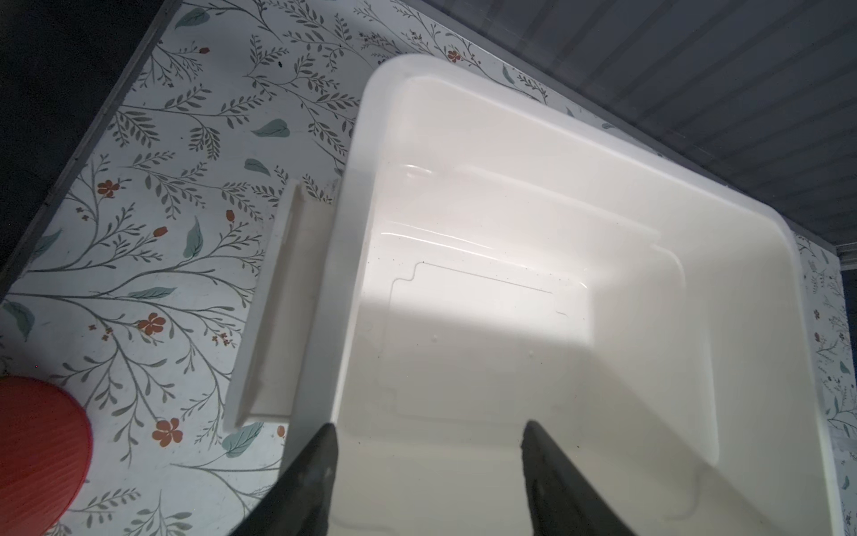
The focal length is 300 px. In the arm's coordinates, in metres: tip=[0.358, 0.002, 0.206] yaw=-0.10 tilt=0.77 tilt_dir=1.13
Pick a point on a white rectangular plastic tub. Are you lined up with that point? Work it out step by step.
White rectangular plastic tub: pixel (549, 280)
Going straight down, the gripper lands at: (359, 382)
Error right in the picture ≈ 0.211 m
Error up in the picture ≈ 0.099 m
Picture right, in the arm's axes = (cos(yaw), sin(yaw)) = (cos(-0.10), sin(-0.10)) = (0.995, -0.100)
Picture up, in the arm's axes = (-sin(yaw), cos(yaw)) = (0.100, 0.995)
Move = error right × picture right + error up × picture up = 0.211 × (0.995, -0.100) + 0.099 × (0.100, 0.995) = (0.220, 0.077) m
Target = tip + move = (0.358, 0.002) + (0.220, 0.077) = (0.578, 0.079) m
Distance to move = √(0.220² + 0.077²) = 0.233 m
Lined up (within 0.02 m)? 0.233 ≥ 0.02, so no
